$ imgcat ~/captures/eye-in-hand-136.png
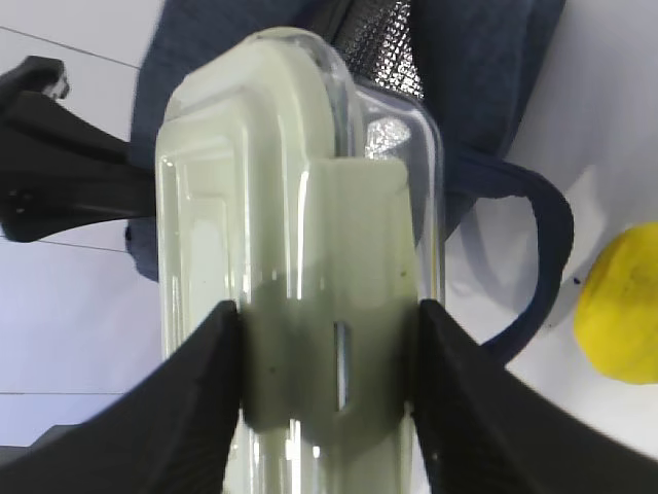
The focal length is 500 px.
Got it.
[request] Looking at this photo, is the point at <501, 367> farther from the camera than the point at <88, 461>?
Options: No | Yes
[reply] Yes
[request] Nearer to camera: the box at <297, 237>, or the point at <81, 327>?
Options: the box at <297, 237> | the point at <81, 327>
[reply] the box at <297, 237>
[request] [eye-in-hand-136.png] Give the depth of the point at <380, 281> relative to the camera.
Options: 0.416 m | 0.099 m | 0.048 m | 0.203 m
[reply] 0.099 m
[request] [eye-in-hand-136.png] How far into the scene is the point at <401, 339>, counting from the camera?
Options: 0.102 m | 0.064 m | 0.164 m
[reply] 0.102 m
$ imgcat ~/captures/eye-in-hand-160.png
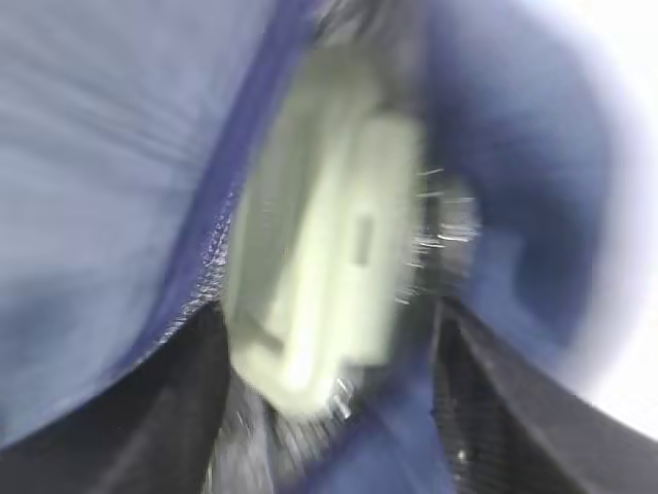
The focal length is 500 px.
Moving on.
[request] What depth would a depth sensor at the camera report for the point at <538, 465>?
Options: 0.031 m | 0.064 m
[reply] 0.064 m
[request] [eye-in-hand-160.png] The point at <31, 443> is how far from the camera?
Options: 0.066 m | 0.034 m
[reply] 0.066 m
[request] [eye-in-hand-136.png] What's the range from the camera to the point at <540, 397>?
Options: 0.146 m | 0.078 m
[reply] 0.078 m
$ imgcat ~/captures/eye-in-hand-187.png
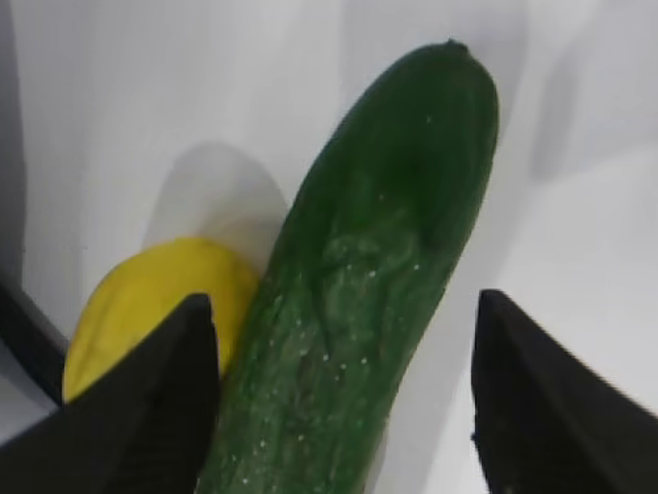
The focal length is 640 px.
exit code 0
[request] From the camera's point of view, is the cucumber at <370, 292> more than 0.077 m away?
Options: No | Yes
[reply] Yes
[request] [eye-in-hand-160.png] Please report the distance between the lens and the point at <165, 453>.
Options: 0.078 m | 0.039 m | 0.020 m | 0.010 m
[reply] 0.078 m
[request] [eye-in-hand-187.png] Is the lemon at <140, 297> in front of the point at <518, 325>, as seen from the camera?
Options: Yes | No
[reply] No
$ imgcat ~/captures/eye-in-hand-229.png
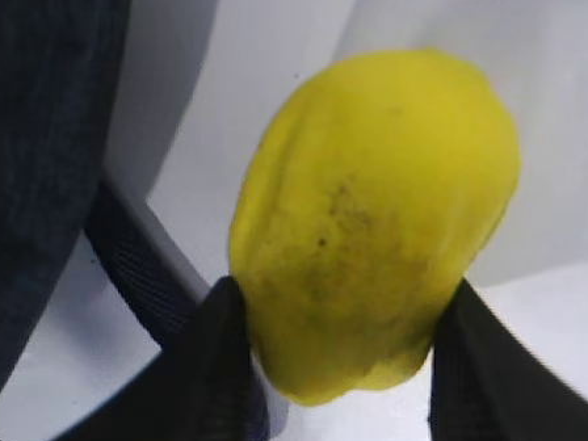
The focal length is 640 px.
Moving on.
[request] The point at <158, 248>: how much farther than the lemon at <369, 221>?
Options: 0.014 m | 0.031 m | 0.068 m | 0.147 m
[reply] 0.068 m
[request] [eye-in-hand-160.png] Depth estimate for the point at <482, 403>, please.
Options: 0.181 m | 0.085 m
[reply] 0.085 m
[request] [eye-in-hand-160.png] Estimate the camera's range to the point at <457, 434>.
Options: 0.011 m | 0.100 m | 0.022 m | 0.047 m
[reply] 0.100 m
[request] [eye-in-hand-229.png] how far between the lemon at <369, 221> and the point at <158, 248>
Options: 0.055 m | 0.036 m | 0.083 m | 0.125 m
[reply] 0.083 m
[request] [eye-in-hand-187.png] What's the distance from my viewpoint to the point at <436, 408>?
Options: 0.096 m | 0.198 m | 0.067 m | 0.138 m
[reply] 0.198 m
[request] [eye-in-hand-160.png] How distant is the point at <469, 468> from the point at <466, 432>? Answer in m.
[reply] 0.006 m
